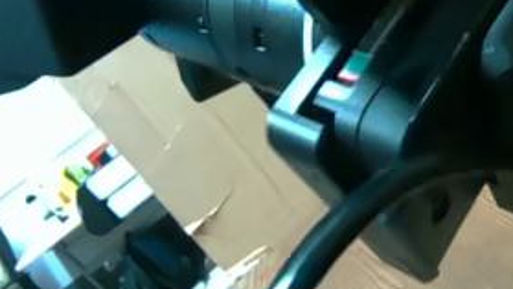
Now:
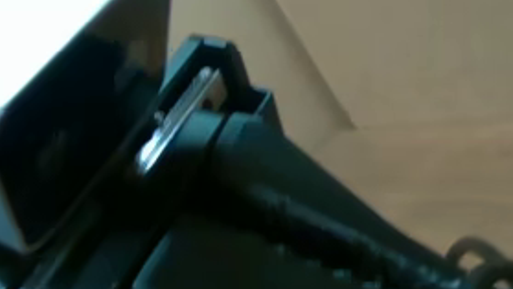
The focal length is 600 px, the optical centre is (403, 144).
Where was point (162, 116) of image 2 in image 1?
moved
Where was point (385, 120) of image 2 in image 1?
out of view
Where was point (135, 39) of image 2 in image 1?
moved
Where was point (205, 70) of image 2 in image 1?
moved
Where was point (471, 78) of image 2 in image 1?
out of view
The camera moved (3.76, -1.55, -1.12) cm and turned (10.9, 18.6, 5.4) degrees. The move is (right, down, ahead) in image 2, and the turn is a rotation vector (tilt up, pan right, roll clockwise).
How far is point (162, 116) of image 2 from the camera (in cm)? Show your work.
Match in image 1: it moved, so can't triangulate
Depth ≈ 14.2 cm
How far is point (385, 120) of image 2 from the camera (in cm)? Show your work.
Match in image 1: out of view, so can't triangulate
Depth ≈ 101.4 cm
